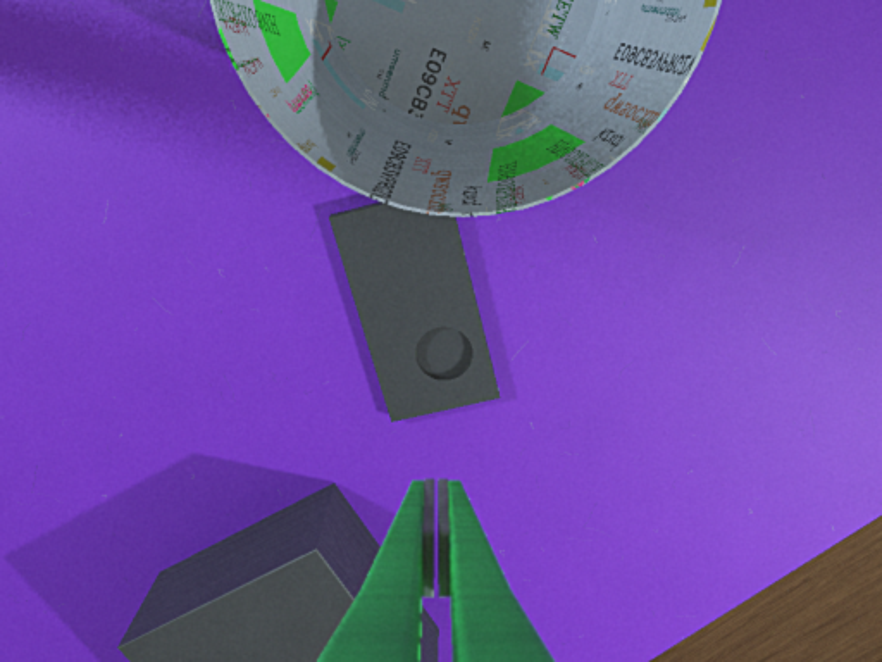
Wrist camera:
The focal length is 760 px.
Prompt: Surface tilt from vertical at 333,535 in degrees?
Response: 0

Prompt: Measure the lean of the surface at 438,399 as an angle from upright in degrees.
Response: 90

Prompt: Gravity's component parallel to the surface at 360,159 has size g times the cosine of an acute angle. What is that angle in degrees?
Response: 11

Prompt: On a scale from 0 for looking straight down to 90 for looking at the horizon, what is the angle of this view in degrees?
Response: 20

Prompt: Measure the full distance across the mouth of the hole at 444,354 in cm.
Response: 4

